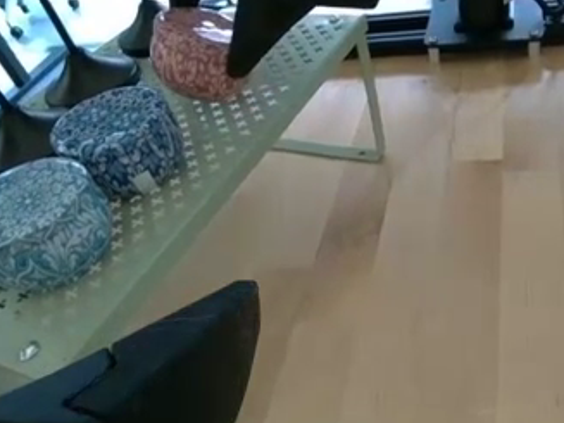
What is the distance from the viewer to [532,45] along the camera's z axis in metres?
0.546

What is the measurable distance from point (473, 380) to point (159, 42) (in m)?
0.276

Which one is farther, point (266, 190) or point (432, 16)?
point (432, 16)

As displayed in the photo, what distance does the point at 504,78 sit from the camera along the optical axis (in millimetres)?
539

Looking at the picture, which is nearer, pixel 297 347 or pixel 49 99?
pixel 297 347

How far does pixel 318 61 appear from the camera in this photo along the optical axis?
14.83 inches

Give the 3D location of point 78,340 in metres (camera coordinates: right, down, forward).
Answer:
(-0.085, 0.055, 0.254)

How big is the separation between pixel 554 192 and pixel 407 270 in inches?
5.32

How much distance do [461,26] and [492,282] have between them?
334 millimetres

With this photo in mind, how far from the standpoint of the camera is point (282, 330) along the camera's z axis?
39.7cm

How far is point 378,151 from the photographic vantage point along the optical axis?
49.9cm

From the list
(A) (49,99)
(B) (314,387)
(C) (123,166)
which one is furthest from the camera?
(A) (49,99)

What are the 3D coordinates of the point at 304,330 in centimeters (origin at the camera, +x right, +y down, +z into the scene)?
(1.7, 8.3, 39.1)

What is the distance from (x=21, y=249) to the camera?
0.258 m

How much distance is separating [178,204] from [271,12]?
0.370ft

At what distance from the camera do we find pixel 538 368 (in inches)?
12.49

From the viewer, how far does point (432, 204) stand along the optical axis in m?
0.442

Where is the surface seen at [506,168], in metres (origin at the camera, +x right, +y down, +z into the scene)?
(0.188, -0.036, 0.447)

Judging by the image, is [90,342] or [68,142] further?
[68,142]

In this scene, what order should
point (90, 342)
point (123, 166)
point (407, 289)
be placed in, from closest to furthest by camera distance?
point (90, 342) → point (123, 166) → point (407, 289)

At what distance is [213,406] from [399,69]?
56.5 centimetres

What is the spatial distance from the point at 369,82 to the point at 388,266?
15.7cm

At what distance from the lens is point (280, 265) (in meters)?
0.444
